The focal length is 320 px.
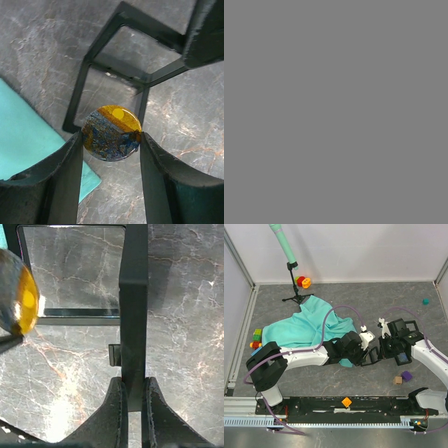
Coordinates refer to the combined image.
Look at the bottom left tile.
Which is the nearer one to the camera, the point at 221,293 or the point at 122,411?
the point at 122,411

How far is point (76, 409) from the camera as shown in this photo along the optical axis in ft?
0.87

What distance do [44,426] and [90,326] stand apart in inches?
4.51

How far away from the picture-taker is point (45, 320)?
21.2 cm

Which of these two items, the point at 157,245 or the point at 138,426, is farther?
the point at 157,245

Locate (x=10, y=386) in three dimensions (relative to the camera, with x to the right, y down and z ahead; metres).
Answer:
(-0.085, 0.043, 0.282)

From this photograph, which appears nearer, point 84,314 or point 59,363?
point 84,314

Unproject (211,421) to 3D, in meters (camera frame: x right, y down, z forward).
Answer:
(0.072, 0.061, 0.223)

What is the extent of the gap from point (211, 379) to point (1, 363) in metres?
0.17

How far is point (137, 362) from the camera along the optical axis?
0.418 ft

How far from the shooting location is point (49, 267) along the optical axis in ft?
0.72

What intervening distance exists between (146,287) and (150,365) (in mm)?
121

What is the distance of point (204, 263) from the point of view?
18.1 centimetres

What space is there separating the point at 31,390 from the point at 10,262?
14.6cm

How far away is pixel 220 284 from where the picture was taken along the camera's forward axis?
0.18 meters

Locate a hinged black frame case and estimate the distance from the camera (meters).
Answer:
(133,278), 0.109 meters

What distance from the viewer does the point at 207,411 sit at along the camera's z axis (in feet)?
0.72

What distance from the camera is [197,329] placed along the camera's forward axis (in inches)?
7.83
